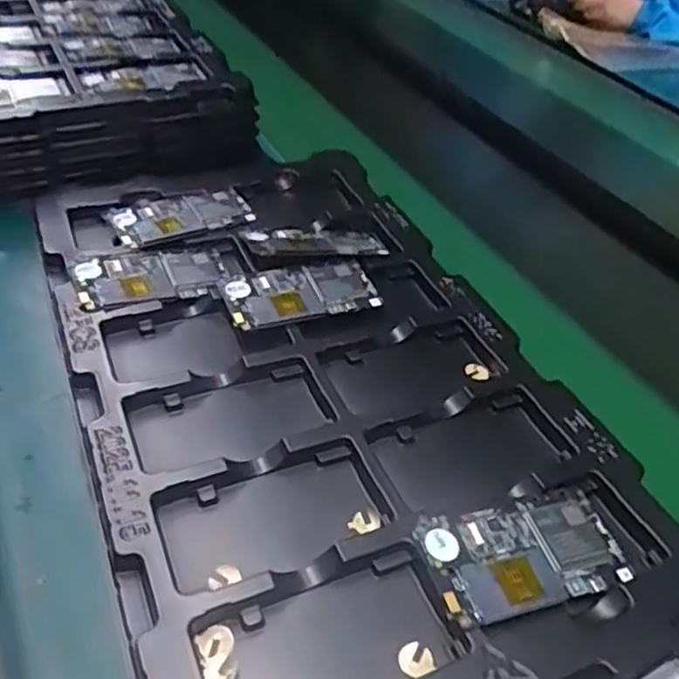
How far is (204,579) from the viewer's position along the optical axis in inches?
14.63

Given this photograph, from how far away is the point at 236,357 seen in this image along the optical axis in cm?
49.3

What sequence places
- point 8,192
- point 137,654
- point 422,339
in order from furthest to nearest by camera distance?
point 8,192, point 422,339, point 137,654

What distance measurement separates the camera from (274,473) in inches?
16.90

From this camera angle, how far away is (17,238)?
1.970 ft

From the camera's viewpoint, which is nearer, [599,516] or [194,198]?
[599,516]

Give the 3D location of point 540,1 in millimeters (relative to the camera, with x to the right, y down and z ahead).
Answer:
(419, -705, 1392)

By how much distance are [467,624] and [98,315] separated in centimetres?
33.8

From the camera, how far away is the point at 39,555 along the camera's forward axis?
0.383 meters

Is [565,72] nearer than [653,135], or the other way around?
[653,135]

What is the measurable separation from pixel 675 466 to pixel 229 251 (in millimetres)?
805

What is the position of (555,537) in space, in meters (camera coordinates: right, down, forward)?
(0.129, 0.118, 0.400)

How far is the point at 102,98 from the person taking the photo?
25.63 inches

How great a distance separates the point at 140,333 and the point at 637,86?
3.393ft

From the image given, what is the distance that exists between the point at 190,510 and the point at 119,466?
0.052 meters

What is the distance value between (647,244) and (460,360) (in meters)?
0.676

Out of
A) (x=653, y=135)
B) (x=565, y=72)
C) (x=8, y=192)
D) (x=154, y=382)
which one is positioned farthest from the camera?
(x=565, y=72)

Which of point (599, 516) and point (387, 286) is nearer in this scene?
point (599, 516)

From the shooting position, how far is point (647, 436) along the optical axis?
1048mm

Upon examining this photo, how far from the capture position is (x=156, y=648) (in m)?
0.323

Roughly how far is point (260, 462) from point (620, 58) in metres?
1.083

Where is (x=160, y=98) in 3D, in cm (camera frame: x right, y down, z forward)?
(-17.8, -24.0, 66.4)

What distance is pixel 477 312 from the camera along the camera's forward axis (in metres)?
0.568
